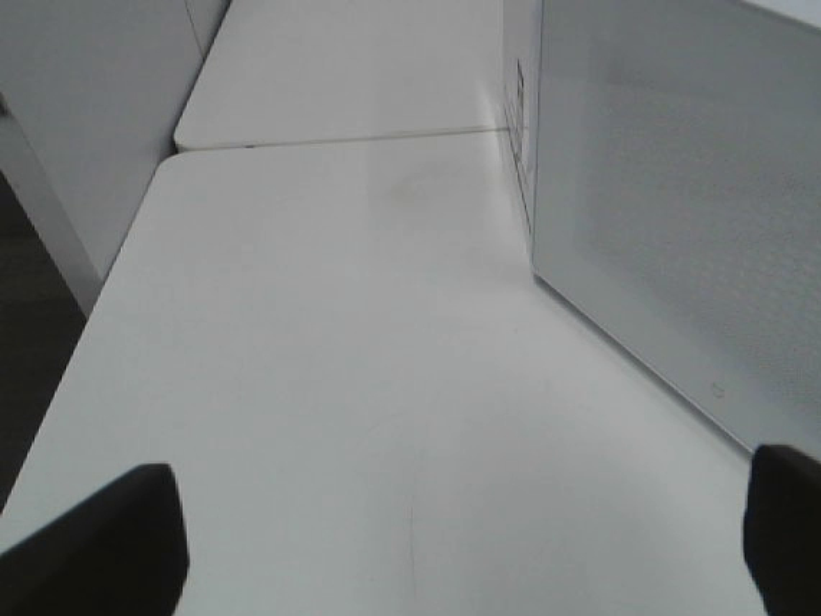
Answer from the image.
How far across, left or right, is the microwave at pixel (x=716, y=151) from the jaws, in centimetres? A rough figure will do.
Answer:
13 centimetres right
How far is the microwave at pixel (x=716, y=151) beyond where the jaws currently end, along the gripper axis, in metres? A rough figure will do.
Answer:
0.26 metres
